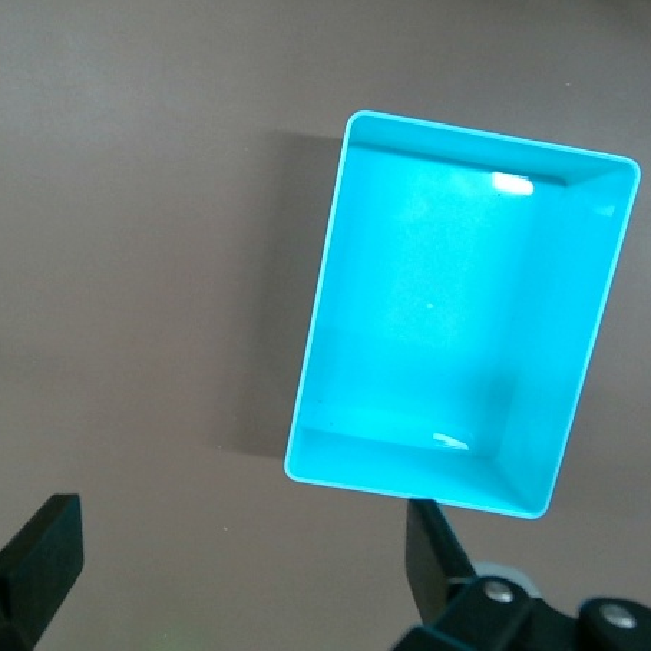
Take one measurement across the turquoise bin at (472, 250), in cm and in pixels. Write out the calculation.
Actual size ≈ 25.3 cm
Opposite edges: (317, 292), (592, 342)
Size in pixels = √((592 − 317)² + (342 − 292)²) = 280 px
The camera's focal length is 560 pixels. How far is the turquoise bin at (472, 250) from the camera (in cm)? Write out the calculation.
Distance from the camera = focal length × actual size / size in pixels = 560 × 25.3 / 280 = 50.6 cm
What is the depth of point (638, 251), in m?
0.554
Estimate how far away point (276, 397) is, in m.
0.586
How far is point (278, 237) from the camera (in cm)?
55.7
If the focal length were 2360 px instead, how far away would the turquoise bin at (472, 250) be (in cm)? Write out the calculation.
Distance from the camera = focal length × actual size / size in pixels = 2360 × 25.3 / 280 = 213.2 cm
